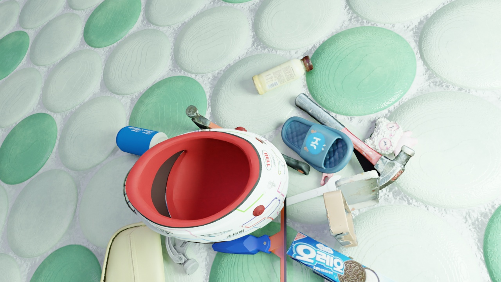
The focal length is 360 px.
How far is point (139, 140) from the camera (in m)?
0.995
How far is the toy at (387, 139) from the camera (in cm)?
80.4
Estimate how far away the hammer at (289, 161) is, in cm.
89.7
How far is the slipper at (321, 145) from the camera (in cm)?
83.5
